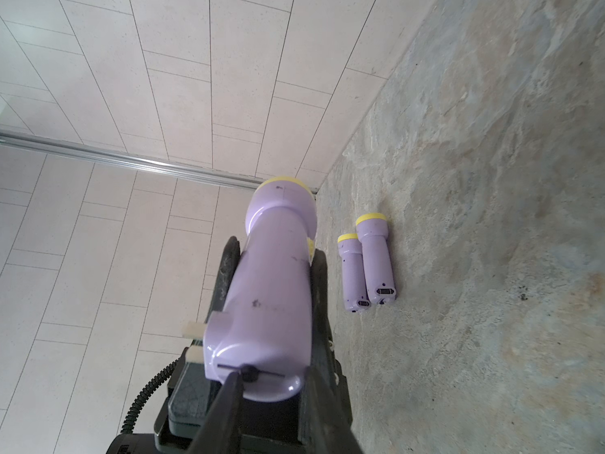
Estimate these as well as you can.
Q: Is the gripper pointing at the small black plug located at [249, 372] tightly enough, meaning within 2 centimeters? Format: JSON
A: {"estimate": true}
